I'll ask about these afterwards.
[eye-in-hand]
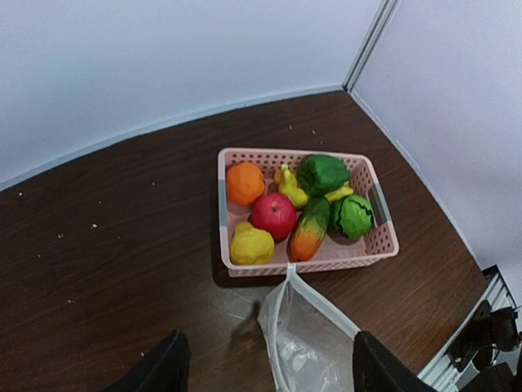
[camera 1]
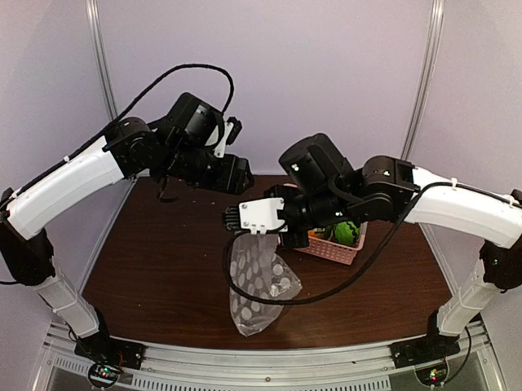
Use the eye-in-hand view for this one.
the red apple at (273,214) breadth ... 0.08 m.
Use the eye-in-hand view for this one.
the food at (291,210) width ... 0.07 m.
